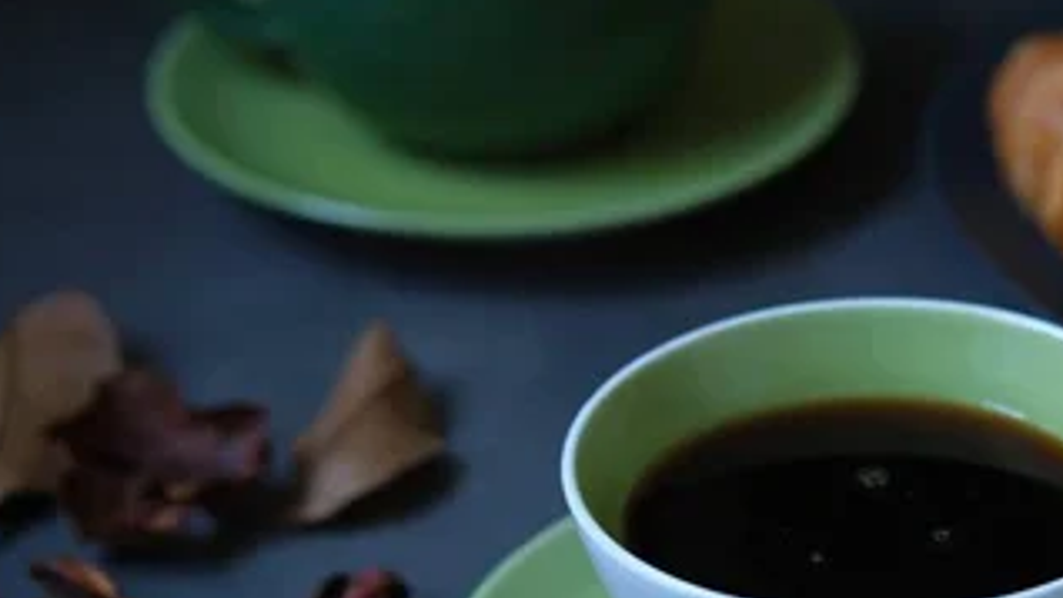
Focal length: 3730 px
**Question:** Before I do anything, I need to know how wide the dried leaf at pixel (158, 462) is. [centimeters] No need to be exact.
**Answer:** 4cm.

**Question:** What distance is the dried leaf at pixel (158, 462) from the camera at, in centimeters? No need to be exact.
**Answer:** 71cm.

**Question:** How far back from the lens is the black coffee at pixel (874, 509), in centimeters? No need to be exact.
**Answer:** 61cm.

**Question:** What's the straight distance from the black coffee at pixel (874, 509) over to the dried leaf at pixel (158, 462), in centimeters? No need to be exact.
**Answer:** 17cm.

